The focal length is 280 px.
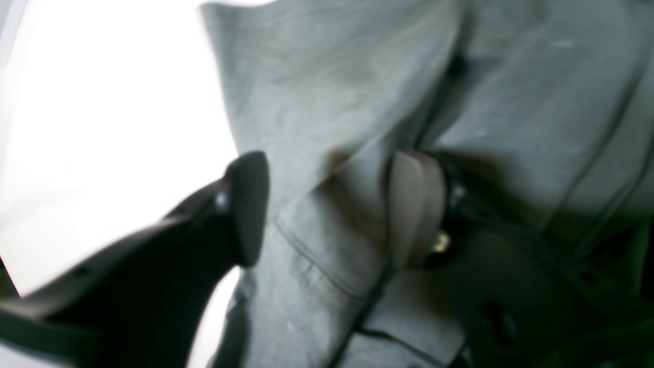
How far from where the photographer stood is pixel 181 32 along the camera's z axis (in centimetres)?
20.2

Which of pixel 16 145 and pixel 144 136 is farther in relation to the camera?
pixel 16 145

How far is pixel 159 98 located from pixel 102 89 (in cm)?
7.7

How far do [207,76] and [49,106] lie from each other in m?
0.237

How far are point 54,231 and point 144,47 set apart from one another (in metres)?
0.270

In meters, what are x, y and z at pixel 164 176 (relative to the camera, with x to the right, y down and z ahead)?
(-0.142, -0.009, 0.233)

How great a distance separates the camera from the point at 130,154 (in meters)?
0.247

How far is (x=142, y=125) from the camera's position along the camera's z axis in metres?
0.235

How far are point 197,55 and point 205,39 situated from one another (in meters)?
0.013

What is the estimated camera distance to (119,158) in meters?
0.254

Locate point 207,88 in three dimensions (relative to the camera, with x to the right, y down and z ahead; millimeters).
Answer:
(-89, -71, 198)

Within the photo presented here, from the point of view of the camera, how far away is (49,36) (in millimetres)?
273

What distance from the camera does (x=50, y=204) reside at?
32.4 cm

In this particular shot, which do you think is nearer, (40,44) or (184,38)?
(184,38)

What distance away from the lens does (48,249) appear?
34.0cm

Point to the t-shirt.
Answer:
[332, 102]

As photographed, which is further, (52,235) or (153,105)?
(52,235)

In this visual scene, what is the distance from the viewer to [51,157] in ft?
1.006
